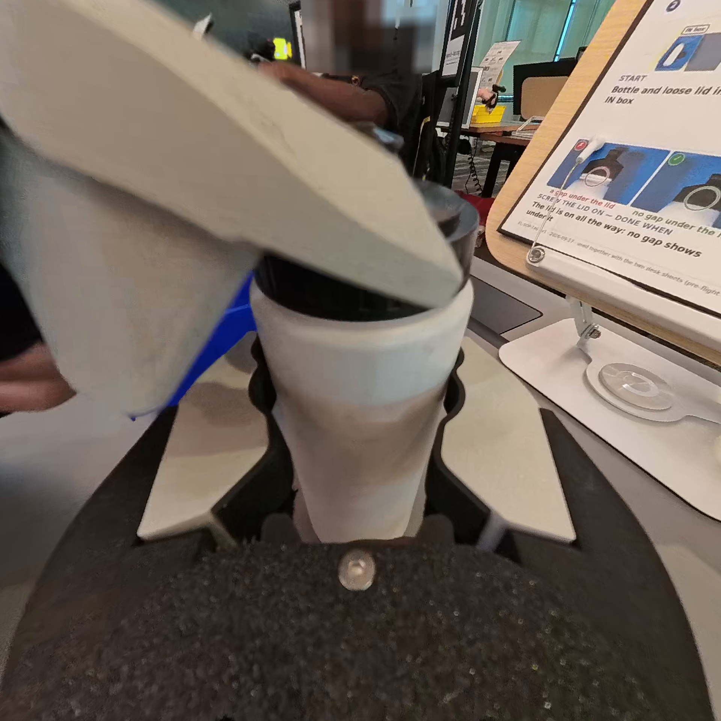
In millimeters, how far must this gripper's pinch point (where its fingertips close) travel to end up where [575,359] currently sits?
314

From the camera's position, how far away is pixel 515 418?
8.4cm

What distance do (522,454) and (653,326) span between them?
19.7cm

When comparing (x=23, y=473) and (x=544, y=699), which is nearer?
(x=544, y=699)

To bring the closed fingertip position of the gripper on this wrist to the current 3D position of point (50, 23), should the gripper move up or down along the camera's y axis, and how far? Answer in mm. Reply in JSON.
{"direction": "up", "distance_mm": 18}

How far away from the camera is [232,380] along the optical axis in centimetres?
9.6

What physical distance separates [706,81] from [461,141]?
3.03 metres

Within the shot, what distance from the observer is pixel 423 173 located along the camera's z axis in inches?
46.91

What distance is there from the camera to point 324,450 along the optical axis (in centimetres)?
10.9

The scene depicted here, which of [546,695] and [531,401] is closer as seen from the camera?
[546,695]

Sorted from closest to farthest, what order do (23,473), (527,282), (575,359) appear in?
(23,473)
(575,359)
(527,282)

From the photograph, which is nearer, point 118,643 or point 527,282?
point 118,643

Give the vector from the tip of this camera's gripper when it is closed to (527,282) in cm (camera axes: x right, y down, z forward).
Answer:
(27.0, -11.5, 34.6)

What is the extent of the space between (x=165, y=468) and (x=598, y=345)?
1.425 feet

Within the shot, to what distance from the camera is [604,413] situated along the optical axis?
28.4 centimetres

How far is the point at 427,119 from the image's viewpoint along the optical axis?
1116mm

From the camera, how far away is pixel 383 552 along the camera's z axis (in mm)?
52

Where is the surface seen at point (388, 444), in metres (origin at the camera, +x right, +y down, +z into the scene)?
(0.010, 0.029, 0.104)

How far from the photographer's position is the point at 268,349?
0.09m

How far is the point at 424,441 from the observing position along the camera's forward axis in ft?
0.38

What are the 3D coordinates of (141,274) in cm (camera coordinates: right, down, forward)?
(-3.1, -1.2, 4.3)

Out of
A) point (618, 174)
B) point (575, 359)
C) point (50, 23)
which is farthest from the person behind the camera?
point (575, 359)

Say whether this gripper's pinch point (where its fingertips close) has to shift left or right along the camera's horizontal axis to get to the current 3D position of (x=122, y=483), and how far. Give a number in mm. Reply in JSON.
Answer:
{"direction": "left", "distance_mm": 51}

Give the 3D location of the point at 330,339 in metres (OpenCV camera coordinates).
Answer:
(-0.008, -0.005, 0.075)

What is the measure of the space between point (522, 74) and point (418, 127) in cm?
160.9

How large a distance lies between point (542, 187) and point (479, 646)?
310 millimetres

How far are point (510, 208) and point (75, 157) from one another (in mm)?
311
